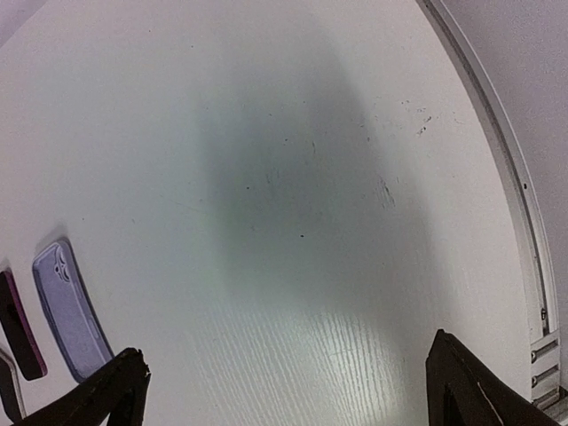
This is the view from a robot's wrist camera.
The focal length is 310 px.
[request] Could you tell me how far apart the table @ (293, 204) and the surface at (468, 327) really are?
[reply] approx 16.5 cm
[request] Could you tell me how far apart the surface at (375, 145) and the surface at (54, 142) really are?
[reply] approx 33.2 cm
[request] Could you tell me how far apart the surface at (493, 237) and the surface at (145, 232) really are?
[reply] approx 27.9 cm
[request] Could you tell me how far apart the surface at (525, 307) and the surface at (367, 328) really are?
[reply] approx 13.5 cm
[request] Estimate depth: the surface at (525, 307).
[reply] The camera is 18.0 cm from the surface at (525, 307).
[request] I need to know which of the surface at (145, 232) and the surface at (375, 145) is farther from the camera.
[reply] I'd go with the surface at (145, 232).
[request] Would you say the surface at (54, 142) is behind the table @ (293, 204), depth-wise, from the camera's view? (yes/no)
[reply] yes
